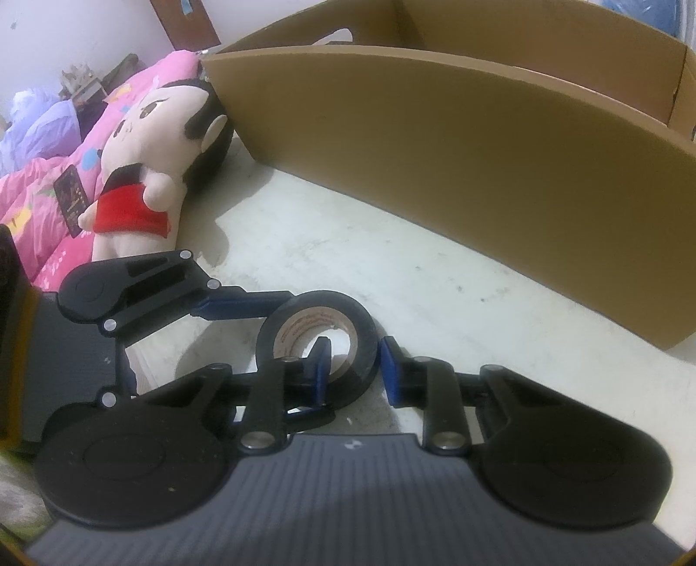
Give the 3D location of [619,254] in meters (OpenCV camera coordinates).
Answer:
(0.129, -0.007, 0.113)

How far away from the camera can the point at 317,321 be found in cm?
15.3

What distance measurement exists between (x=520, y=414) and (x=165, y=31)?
3.30m

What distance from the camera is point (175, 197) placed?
0.24m

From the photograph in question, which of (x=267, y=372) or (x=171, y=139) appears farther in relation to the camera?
(x=171, y=139)

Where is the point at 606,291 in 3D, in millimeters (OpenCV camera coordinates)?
(142, 12, 135)

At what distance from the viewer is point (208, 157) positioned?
10.39 inches

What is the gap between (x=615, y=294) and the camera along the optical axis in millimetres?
131

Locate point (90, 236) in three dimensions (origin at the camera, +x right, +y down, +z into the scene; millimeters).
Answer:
(-496, -63, 475)

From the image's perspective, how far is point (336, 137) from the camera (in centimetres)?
19.6

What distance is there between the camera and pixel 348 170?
0.715ft

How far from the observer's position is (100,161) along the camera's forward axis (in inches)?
20.96

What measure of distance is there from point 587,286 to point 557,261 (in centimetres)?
2.4

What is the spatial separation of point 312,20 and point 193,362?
1.101 ft

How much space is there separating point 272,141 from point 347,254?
0.12 metres

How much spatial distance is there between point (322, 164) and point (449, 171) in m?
0.11

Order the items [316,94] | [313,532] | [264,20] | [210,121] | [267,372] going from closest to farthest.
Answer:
[313,532]
[267,372]
[316,94]
[210,121]
[264,20]

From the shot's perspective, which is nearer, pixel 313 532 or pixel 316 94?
pixel 313 532

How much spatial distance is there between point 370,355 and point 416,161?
10.6 cm

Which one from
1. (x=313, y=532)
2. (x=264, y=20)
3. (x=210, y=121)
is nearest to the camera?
(x=313, y=532)

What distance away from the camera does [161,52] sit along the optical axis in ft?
6.71

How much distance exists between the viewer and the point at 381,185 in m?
0.21

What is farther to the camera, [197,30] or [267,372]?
[197,30]
